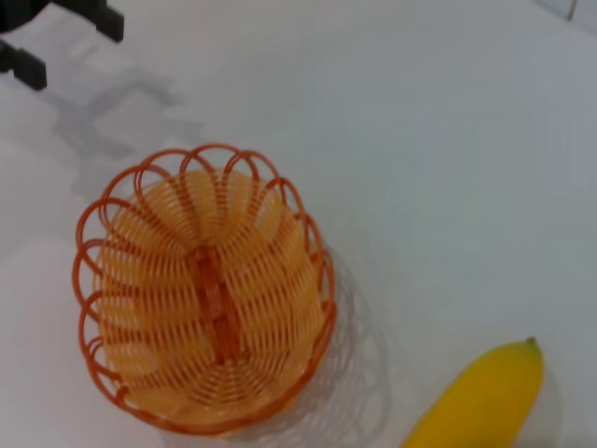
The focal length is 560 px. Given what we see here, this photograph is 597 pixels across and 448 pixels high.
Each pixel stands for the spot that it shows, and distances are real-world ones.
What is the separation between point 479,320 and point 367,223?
90mm

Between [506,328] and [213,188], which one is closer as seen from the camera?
[506,328]

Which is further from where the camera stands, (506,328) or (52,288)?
(52,288)

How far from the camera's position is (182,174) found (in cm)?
35.3

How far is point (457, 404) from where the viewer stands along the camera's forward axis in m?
0.241

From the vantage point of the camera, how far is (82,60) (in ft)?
1.685

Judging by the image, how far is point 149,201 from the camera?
1.145ft

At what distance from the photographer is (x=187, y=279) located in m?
0.326

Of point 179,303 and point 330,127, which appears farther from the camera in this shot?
point 330,127

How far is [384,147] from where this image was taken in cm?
39.4

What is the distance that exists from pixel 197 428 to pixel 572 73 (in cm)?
37.2

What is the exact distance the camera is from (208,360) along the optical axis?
0.290 meters

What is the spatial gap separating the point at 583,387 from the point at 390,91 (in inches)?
10.07

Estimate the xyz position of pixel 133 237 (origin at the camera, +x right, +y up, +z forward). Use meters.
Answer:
(-0.101, -0.007, 0.335)

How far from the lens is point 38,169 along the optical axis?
419mm

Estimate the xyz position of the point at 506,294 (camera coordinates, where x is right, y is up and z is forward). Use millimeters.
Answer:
(109, -37, 306)

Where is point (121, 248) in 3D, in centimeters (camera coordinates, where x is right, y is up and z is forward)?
(-10.5, -1.4, 32.6)

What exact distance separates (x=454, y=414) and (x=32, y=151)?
359mm

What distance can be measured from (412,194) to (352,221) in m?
0.044

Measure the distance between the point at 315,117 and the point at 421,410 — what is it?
0.235m

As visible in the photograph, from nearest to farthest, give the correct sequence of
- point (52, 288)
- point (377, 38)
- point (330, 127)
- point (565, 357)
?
point (565, 357)
point (52, 288)
point (330, 127)
point (377, 38)

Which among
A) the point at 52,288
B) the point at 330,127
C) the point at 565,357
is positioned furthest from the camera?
the point at 330,127

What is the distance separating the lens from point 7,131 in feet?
1.489
